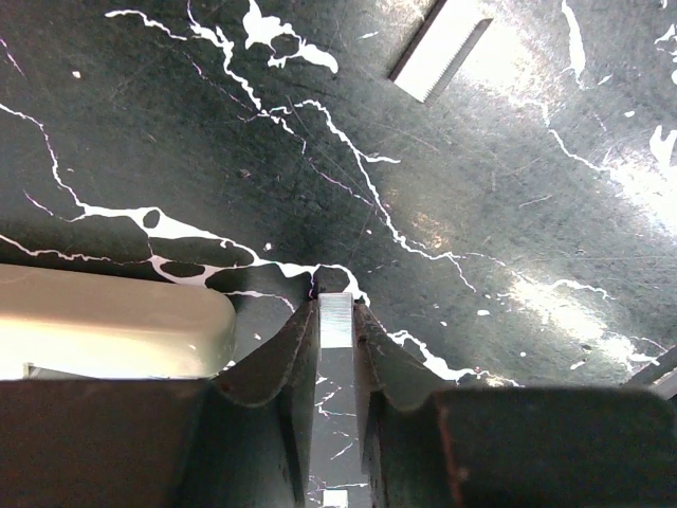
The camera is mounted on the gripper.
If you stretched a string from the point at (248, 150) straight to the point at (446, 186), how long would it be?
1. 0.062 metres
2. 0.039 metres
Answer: 1
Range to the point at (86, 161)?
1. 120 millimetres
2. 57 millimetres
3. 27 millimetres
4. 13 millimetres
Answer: 1
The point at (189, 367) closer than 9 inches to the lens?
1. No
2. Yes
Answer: 2
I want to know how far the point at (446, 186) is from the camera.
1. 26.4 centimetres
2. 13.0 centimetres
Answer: 2
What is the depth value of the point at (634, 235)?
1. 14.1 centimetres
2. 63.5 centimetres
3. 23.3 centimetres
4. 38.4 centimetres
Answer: 1
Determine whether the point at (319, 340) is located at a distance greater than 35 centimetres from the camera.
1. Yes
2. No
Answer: 2
